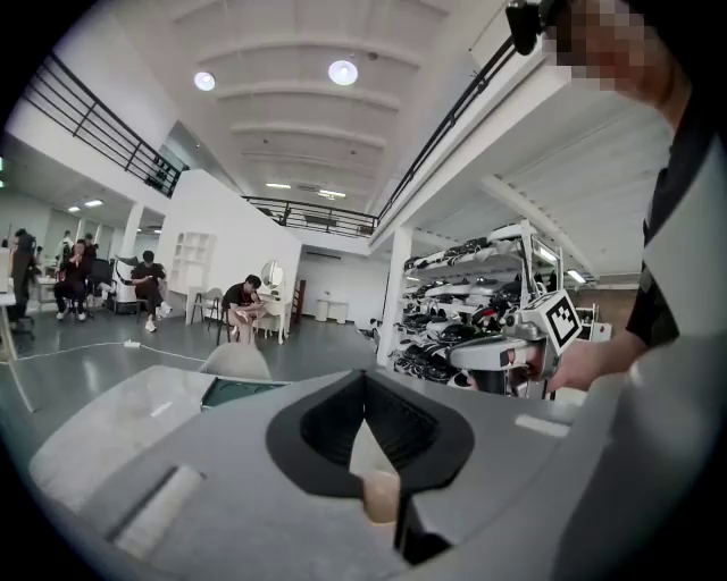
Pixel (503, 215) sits 200 centimetres from the camera.
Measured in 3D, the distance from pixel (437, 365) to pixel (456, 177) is 191 centimetres.
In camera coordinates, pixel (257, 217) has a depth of 330 centimetres.
